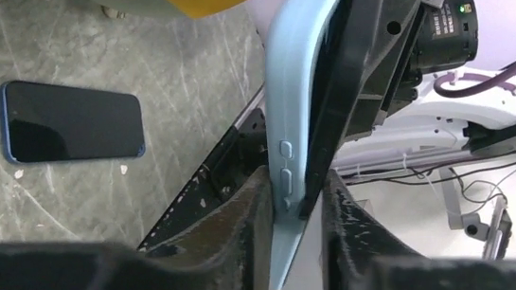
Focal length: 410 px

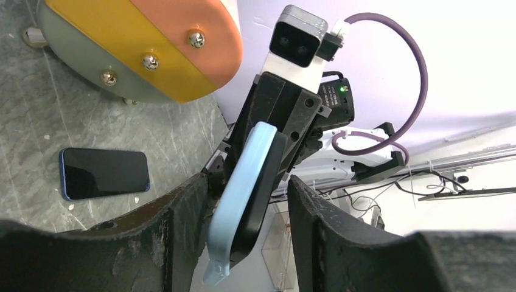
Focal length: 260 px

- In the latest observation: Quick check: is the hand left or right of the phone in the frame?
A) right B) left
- A)
